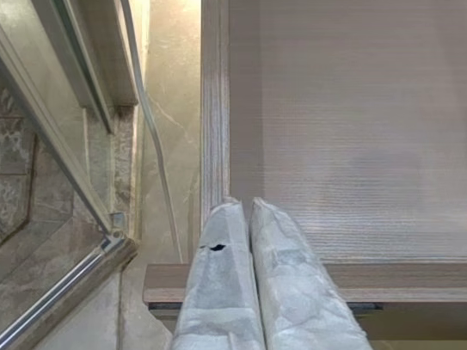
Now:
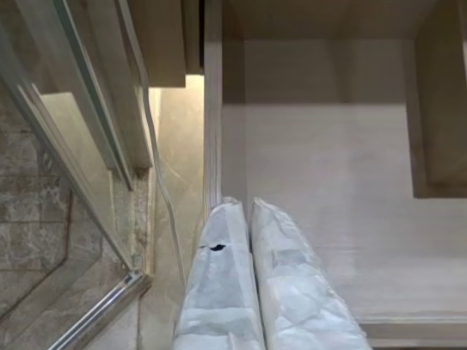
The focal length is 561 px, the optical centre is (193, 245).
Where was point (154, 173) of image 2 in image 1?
[140, 113]
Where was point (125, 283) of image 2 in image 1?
[101, 249]
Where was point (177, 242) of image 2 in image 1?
[169, 201]
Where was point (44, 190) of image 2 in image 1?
[1, 135]
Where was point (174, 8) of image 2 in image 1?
out of view
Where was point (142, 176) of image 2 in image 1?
[125, 116]
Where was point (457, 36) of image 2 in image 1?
out of view
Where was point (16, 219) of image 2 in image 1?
out of view
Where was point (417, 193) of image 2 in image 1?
out of view
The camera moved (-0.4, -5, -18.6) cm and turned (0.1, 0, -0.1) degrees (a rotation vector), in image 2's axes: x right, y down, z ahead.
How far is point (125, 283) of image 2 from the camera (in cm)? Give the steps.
Same point in image 1: (101, 249)
Lens distortion: small
Without the rotation = (101, 249) rotated by (-0.1, 0, 0.1) degrees = (101, 250)
Shift in y = 250 − 283 = -33 px
Pixels from centre = 250 − 245 = 5 px
Depth = (focal length × move down − pixels from centre × move ahead) / shift = (561 × (-5) − 5 × (-18.6)) / (-33) = (-2805 − (-93)) / (-33) = -2712 / (-33) = 82.2 cm
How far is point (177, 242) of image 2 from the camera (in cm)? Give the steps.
Same point in image 1: (169, 201)
Lens distortion: small
Without the rotation = (169, 201) rotated by (-0.1, 0, 0.1) degrees = (169, 202)
Shift in y = 202 − 242 = -40 px
Pixels from centre = 202 − 245 = -43 px
Depth = (focal length × move down − pixels from centre × move ahead) / shift = (561 × (-5) − (-43) × (-18.6)) / (-40) = (-2805 − 799.8) / (-40) = -3604.8 / (-40) = 90.1 cm
